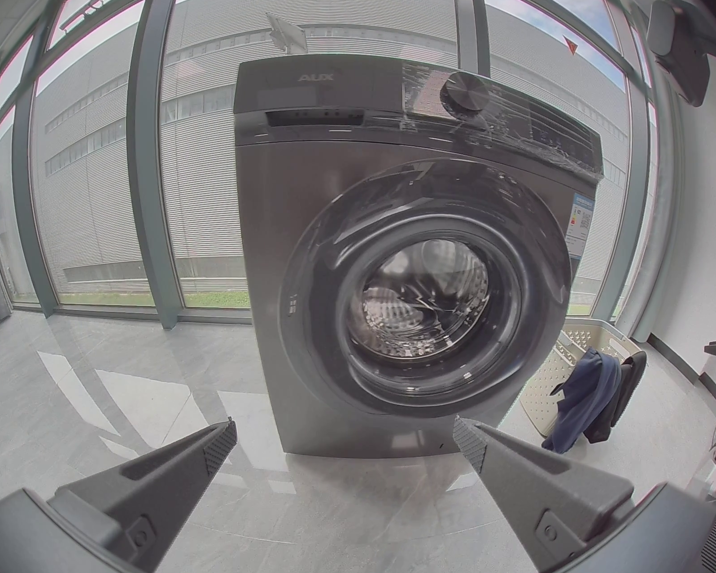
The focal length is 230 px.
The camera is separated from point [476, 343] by 420 millimeters.
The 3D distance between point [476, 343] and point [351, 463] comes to 457 millimeters.
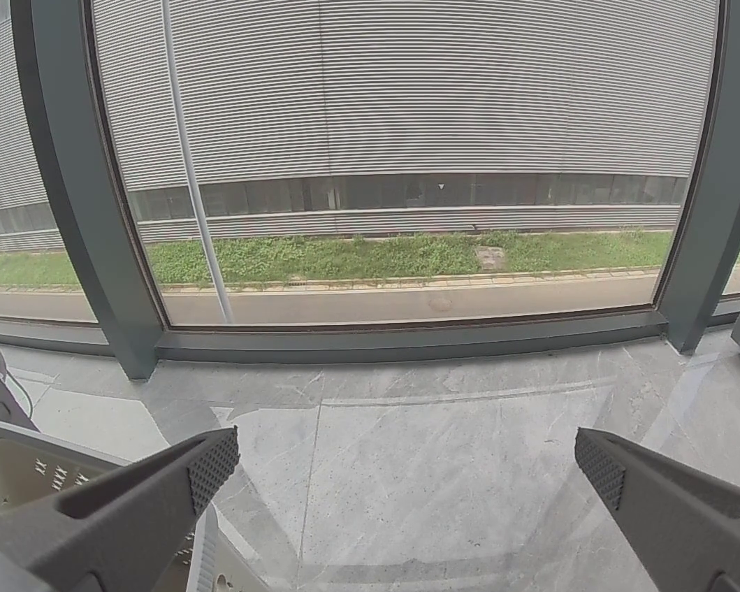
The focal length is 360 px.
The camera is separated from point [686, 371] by 753 millimeters.
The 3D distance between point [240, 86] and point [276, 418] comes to 693 millimeters.
